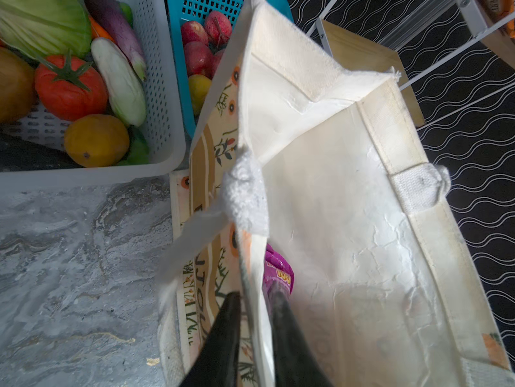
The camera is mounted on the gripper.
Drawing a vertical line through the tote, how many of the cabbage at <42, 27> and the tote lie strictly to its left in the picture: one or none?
one
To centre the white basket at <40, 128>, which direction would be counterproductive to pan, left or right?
right
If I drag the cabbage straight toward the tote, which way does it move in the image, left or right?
right
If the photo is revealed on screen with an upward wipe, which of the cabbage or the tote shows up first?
the tote
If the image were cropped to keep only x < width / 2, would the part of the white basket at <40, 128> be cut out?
no
